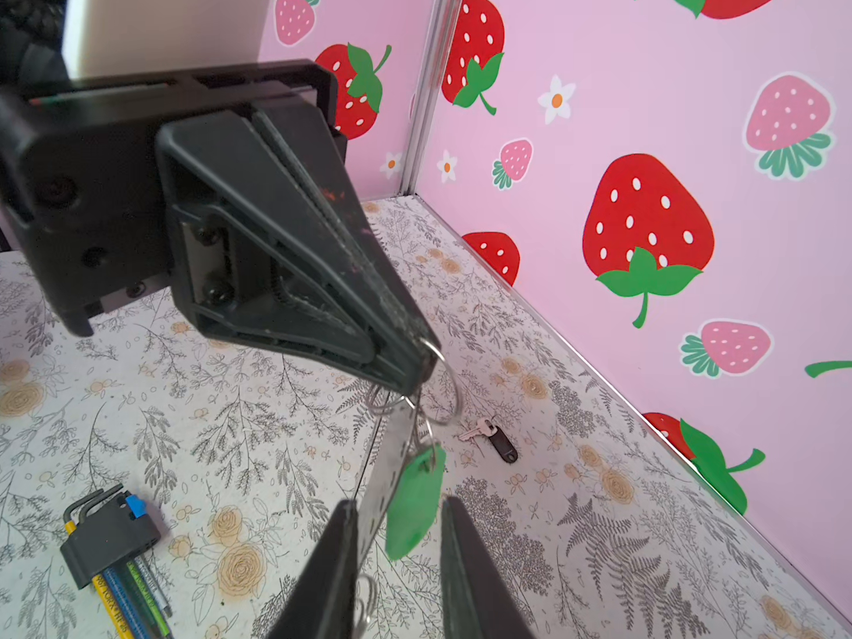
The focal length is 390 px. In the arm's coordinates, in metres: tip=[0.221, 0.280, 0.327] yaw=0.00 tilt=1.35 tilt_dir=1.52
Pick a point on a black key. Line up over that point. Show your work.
Black key: at (498, 441)
Where the gripper would land: (395, 522)
Gap right in the picture ~ 0.198 m
Gap up in the picture ~ 0.228 m
Picture right, in the arm's axes = (cos(yaw), sin(yaw)) = (cos(0.00), sin(0.00)) = (1.000, 0.000)
Picture up, in the arm's axes = (-sin(yaw), cos(yaw)) = (0.000, 1.000)
Move = gap right * picture right + gap up * picture up = 0.198 * (1.000, 0.000) + 0.228 * (0.000, 1.000) = (0.198, 0.228) m
Goal = tip + move = (0.221, 0.280) + (0.198, 0.228) = (0.419, 0.508) m
Distance to move = sqrt(0.198**2 + 0.228**2) = 0.302 m
Lined up already (within 0.02 m)? 0.302 >= 0.02, so no
